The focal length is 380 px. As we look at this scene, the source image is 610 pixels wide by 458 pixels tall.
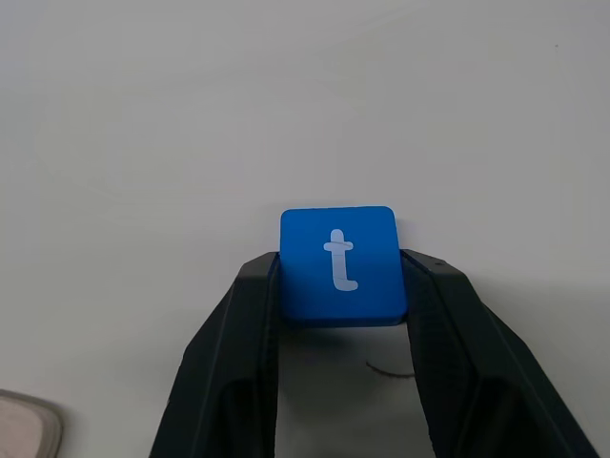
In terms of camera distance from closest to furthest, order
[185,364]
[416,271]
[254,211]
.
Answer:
[185,364] → [416,271] → [254,211]

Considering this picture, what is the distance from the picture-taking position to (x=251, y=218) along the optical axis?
0.12 metres

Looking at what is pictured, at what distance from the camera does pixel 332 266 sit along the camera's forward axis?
3.68 inches

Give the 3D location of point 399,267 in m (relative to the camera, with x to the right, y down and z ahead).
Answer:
(0.025, 0.010, 0.093)

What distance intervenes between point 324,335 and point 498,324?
0.05 metres

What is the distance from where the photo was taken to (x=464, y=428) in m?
0.06

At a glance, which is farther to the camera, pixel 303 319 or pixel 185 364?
pixel 303 319

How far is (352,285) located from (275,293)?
0.02 metres

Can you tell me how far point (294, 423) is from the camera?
0.298 feet

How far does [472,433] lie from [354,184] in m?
0.08

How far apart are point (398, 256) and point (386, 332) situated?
25 millimetres

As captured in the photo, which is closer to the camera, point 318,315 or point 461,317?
point 461,317

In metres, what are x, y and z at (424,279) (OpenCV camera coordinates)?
(0.026, 0.010, 0.078)

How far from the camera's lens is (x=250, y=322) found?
0.07 metres

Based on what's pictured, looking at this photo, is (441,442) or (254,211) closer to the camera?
(441,442)

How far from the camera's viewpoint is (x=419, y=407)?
93mm

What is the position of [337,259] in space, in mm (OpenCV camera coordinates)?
(10, 8, 94)

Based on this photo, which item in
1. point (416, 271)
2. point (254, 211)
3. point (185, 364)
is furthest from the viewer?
point (254, 211)

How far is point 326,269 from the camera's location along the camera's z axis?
0.09m

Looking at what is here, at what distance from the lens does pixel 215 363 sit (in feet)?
0.20

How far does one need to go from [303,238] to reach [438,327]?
0.04 m

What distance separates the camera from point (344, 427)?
0.294 feet

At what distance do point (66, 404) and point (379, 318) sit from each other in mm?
84
